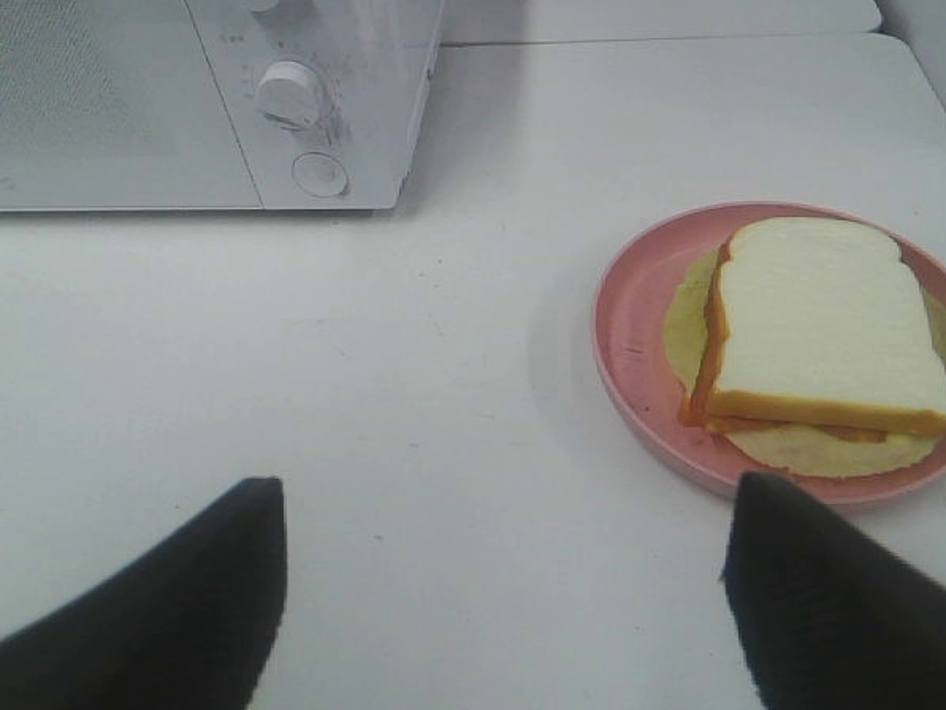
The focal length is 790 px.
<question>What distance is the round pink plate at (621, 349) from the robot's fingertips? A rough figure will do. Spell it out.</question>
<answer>three hundred forty-five millimetres</answer>
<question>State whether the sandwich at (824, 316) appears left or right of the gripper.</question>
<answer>right</answer>
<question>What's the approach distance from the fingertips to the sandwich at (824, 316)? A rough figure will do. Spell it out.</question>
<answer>two hundred seventy-seven millimetres</answer>
